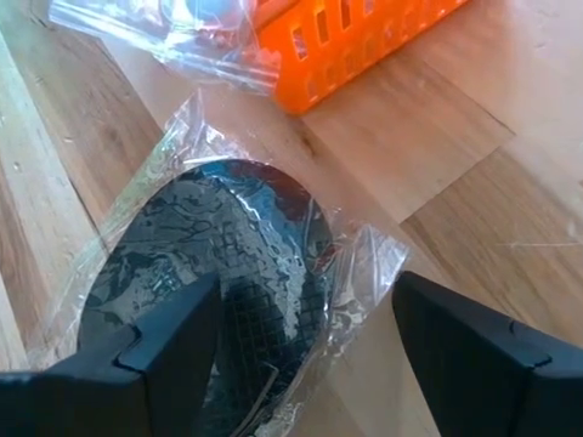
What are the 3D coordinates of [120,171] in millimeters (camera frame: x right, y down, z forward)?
(-68, -19, 152)

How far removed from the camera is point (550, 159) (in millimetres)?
112

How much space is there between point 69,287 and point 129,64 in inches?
3.89

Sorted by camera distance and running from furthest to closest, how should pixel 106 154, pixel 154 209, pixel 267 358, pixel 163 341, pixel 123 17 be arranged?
pixel 123 17
pixel 106 154
pixel 154 209
pixel 267 358
pixel 163 341

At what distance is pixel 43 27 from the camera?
19.7 cm

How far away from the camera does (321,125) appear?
0.134 m

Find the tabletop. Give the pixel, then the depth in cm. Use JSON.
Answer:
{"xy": [560, 158], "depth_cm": 11.1}

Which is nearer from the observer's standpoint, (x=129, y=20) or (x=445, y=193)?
(x=445, y=193)

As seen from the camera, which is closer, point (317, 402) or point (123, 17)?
point (317, 402)

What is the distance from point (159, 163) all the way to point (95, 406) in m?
0.116

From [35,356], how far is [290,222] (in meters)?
0.107

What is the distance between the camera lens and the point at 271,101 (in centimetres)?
14.3

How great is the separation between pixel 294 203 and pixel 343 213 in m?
0.018

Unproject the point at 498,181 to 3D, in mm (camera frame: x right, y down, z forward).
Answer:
(59, -11, 114)

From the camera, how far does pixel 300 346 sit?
101 millimetres

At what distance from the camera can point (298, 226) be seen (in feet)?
0.357

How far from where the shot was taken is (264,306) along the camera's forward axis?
10.2cm

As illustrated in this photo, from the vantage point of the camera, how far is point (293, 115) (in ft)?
0.454
